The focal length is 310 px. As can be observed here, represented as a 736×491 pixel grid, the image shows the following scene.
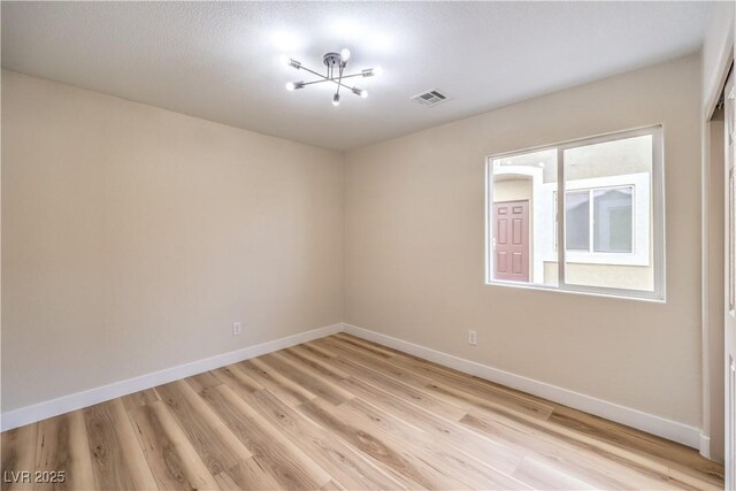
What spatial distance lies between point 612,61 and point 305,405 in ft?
10.9

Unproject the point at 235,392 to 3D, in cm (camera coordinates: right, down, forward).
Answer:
(-115, 128, 267)

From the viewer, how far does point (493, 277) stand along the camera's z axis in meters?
2.98

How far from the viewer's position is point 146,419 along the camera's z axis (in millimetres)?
2273

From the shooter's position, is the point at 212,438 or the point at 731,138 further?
the point at 212,438

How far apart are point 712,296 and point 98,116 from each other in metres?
4.49

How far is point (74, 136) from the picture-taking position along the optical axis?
7.88 ft

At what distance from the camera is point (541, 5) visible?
158 centimetres

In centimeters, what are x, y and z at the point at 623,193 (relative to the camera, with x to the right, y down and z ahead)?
(197, -40, 237)

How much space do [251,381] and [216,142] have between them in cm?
240

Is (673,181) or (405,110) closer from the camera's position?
(673,181)

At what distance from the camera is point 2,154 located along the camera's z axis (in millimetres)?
2125

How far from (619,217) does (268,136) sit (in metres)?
3.48

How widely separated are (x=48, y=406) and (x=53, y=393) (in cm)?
9

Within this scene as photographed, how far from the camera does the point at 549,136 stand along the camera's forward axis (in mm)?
2551

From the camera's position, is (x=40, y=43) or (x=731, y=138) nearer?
(x=731, y=138)

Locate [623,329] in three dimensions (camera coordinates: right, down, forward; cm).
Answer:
(183, 60, 220)

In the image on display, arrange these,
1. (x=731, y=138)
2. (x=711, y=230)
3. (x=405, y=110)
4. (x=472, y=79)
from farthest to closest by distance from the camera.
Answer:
(x=405, y=110)
(x=472, y=79)
(x=711, y=230)
(x=731, y=138)

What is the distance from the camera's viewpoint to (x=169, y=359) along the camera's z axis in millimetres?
2887

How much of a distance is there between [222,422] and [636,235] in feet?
11.0

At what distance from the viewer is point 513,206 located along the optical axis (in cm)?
304

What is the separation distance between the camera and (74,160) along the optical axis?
2.40 m

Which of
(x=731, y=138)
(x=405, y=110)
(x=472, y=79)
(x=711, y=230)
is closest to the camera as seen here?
(x=731, y=138)
